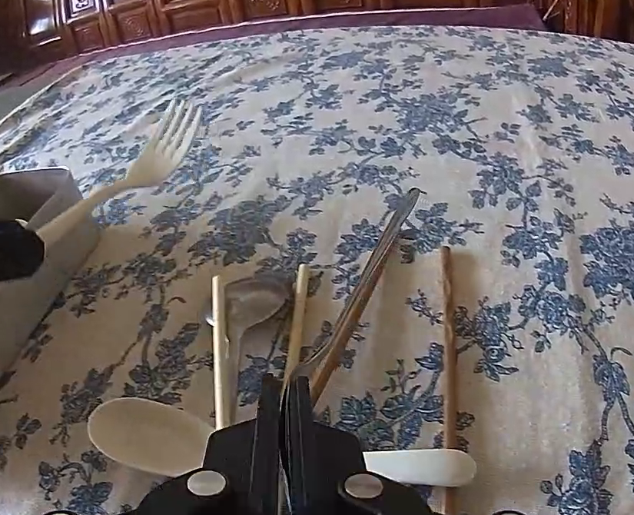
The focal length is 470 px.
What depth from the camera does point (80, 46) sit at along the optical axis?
1479mm

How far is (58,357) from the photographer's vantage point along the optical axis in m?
0.233

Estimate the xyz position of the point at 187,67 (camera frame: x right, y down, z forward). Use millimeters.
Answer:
(-173, -261, 592)

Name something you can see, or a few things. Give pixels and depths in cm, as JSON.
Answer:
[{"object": "brown chopstick", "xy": [448, 340], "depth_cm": 20.5}, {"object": "blue-flowered cloth", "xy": [555, 217], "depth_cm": 26.0}, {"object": "box", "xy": [10, 310], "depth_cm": 23.3}, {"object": "white spoon", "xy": [148, 436], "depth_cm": 18.0}, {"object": "metal spoon", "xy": [252, 306], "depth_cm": 24.3}, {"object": "metal fork", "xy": [375, 271], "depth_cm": 24.5}]

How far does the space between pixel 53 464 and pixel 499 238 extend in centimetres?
26.1

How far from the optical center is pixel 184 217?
31.7cm

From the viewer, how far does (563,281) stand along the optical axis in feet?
0.726

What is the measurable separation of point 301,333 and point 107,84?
0.580m

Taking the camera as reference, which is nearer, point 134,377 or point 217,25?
point 134,377

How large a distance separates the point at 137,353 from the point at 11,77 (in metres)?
1.893

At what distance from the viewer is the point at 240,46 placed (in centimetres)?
62.7

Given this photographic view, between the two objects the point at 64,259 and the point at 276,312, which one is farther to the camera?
the point at 64,259

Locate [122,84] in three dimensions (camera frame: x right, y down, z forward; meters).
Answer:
(-0.273, -0.251, 0.604)

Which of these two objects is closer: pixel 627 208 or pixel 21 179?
pixel 627 208

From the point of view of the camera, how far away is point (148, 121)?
463 millimetres

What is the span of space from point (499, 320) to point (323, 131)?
0.223 metres

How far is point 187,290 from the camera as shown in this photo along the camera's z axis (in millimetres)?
259

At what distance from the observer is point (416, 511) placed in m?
0.071
